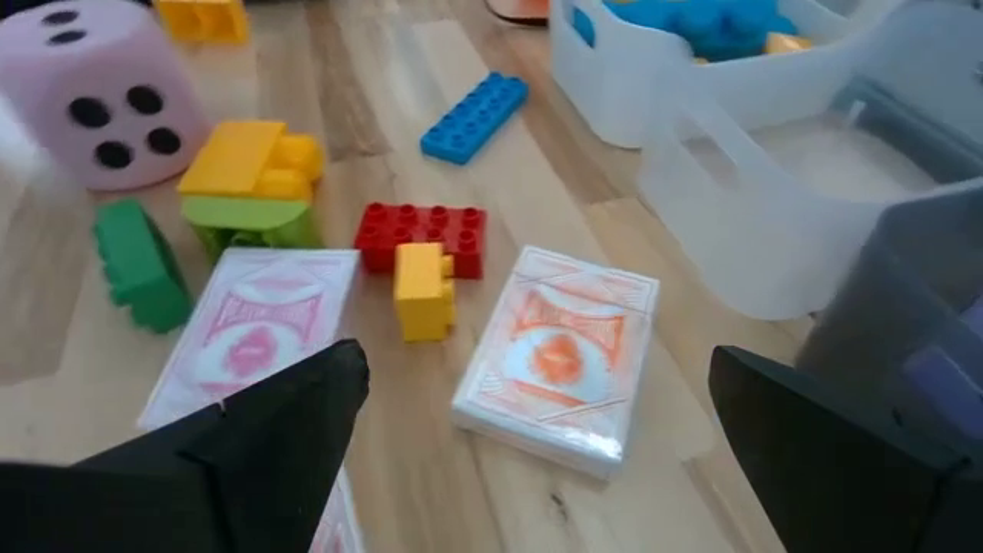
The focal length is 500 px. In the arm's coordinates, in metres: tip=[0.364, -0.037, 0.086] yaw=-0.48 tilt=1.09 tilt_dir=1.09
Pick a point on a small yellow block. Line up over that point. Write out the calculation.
Small yellow block: pixel (423, 289)
Spot straight below the gripper: (520, 510)
Offset right in the image ≈ -0.040 m
Offset up in the image ≈ 0.079 m
Image right, in the arm's axes = (cos(yaw), sin(yaw)) = (cos(-0.48), sin(-0.48)) = (0.887, -0.462)
Image up, in the arm's axes = (-sin(yaw), cos(yaw)) = (0.462, 0.887)
Move = offset right · image right + offset up · image up = -0.040 · (0.887, -0.462) + 0.079 · (0.462, 0.887) = (0.001, 0.089) m
Goal = tip + move = (0.364, -0.037) + (0.001, 0.089) = (0.365, 0.052) m
Length of the move = √(0.001² + 0.089²) = 0.089 m
Already lined up (within 0.02 m)? 0.089 ≥ 0.02, so no
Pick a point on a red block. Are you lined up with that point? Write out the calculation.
Red block: pixel (420, 234)
Spot straight below the gripper: (520, 510)
Offset right in the image ≈ -0.047 m
Offset up in the image ≈ 0.123 m
Image right, in the arm's axes = (cos(yaw), sin(yaw)) = (cos(-0.48), sin(-0.48)) = (0.887, -0.462)
Image up, in the arm's axes = (-sin(yaw), cos(yaw)) = (0.462, 0.887)
Move = offset right · image right + offset up · image up = -0.047 · (0.887, -0.462) + 0.123 · (0.462, 0.887) = (0.015, 0.131) m
Goal = tip + move = (0.364, -0.037) + (0.015, 0.131) = (0.379, 0.094) m
Length of the move = √(0.015² + 0.131²) = 0.132 m
Lined up (within 0.02 m)? 0.132 ≥ 0.02, so no
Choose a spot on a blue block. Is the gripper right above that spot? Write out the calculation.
Blue block: pixel (472, 117)
Spot straight below the gripper: (520, 510)
Offset right in the image ≈ -0.025 m
Offset up in the image ≈ 0.244 m
Image right, in the arm's axes = (cos(yaw), sin(yaw)) = (cos(-0.48), sin(-0.48)) = (0.887, -0.462)
Image up, in the arm's axes = (-sin(yaw), cos(yaw)) = (0.462, 0.887)
Move = offset right · image right + offset up · image up = -0.025 · (0.887, -0.462) + 0.244 · (0.462, 0.887) = (0.091, 0.228) m
Goal = tip + move = (0.364, -0.037) + (0.091, 0.228) = (0.455, 0.191) m
Length of the move = √(0.091² + 0.228²) = 0.245 m
Lined up (within 0.02 m)? 0.245 ≥ 0.02, so no
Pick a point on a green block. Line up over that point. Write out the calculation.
Green block: pixel (139, 263)
Spot straight below the gripper: (520, 510)
Offset right in the image ≈ -0.166 m
Offset up in the image ≈ 0.091 m
Image right, in the arm's axes = (cos(yaw), sin(yaw)) = (cos(-0.48), sin(-0.48)) = (0.887, -0.462)
Image up, in the arm's axes = (-sin(yaw), cos(yaw)) = (0.462, 0.887)
Move = offset right · image right + offset up · image up = -0.166 · (0.887, -0.462) + 0.091 · (0.462, 0.887) = (-0.105, 0.157) m
Goal = tip + move = (0.364, -0.037) + (-0.105, 0.157) = (0.259, 0.120) m
Length of the move = √((-0.105)² + 0.157²) = 0.189 m
Already lined up (within 0.02 m)? 0.189 ≥ 0.02, so no
